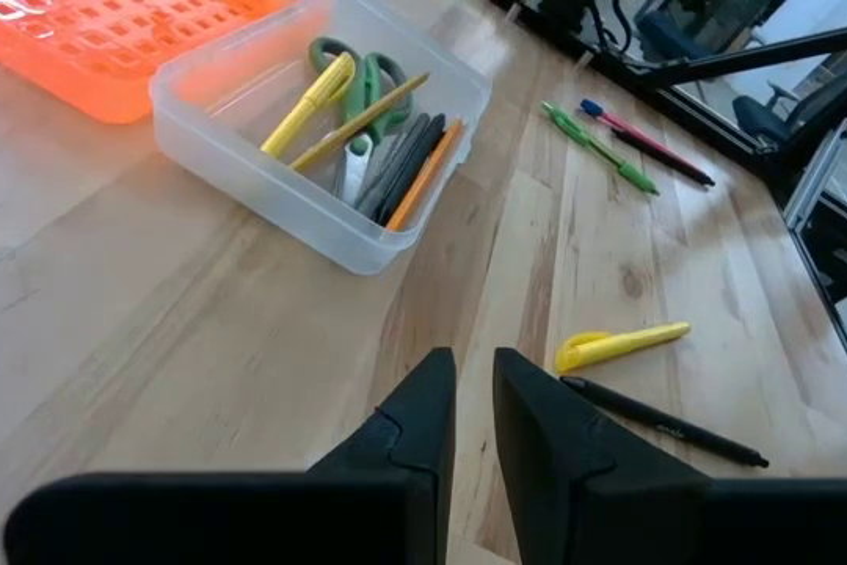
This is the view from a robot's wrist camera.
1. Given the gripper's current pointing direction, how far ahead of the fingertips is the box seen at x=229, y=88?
about 0.196 m
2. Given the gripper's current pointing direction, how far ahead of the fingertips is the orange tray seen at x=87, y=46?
about 0.181 m
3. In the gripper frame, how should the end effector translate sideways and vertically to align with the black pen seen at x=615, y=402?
right: 0.088 m; down: 0.096 m
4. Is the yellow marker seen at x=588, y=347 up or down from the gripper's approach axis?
down
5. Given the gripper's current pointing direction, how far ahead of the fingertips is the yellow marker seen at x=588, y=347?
about 0.159 m
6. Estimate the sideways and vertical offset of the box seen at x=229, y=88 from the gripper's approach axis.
left: 0.121 m; up: 0.063 m
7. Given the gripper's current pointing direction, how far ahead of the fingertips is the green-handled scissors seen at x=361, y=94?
about 0.251 m
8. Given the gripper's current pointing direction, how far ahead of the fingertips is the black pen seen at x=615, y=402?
about 0.139 m
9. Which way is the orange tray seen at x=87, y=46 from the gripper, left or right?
left
